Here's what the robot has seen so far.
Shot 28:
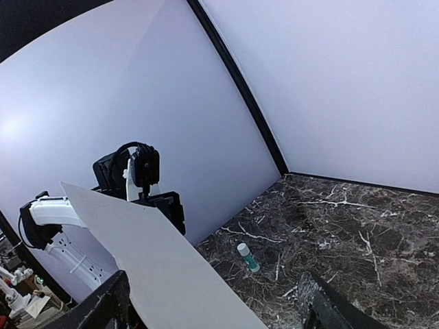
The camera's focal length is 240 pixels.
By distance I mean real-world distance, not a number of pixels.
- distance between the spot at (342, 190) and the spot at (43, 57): 1062 mm.
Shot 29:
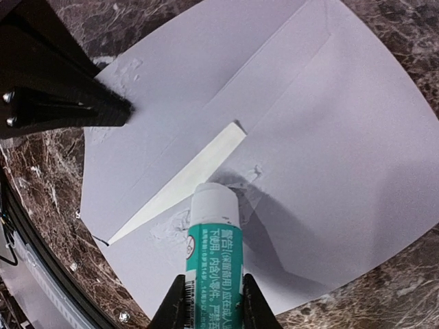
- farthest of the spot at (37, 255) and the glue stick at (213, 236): The spot at (37, 255).
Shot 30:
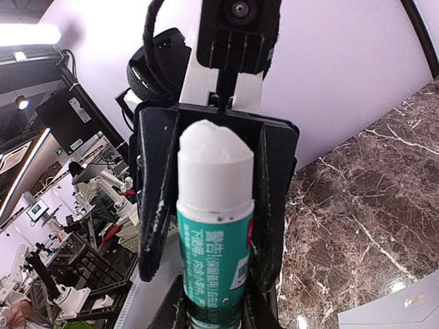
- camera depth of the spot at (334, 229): 392 mm.
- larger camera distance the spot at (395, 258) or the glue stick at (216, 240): The spot at (395, 258).
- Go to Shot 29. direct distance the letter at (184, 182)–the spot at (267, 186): 43 mm.
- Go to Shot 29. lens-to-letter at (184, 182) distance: 121 mm.
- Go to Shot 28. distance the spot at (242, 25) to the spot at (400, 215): 746 mm.
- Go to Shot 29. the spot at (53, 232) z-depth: 206 mm.
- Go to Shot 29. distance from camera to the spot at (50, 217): 202 mm.
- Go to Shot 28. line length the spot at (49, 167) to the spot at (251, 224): 688 mm.
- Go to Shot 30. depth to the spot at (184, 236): 66 mm.
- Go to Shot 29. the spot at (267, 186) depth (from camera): 103 mm.
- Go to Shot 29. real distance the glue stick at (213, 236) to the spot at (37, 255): 308 mm.
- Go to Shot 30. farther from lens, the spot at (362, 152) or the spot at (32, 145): The spot at (32, 145).
